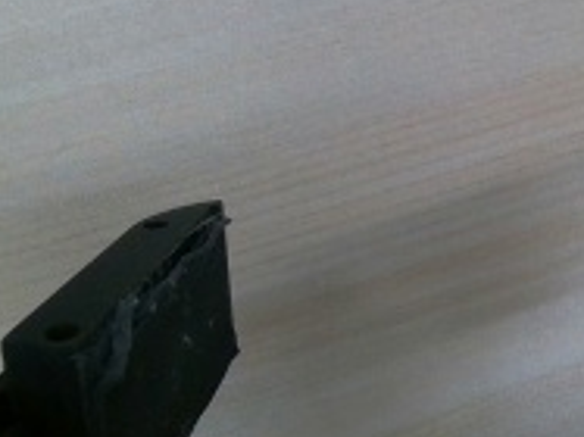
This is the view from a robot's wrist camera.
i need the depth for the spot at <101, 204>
0.134 metres
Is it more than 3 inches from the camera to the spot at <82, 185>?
Yes
